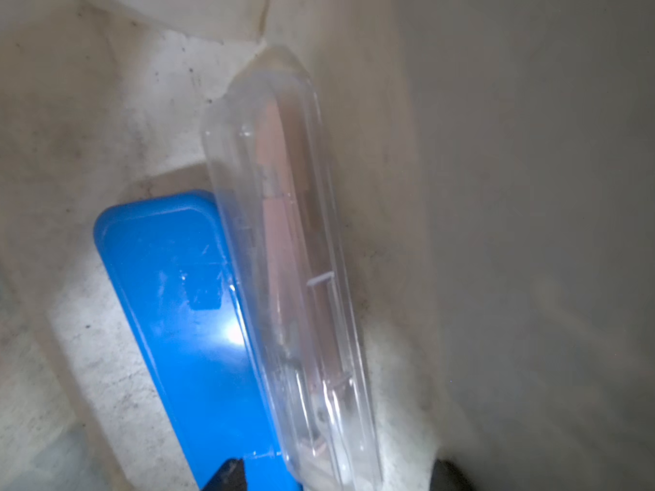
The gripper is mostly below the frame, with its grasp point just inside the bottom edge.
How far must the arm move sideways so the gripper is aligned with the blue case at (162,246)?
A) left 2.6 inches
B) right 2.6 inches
A

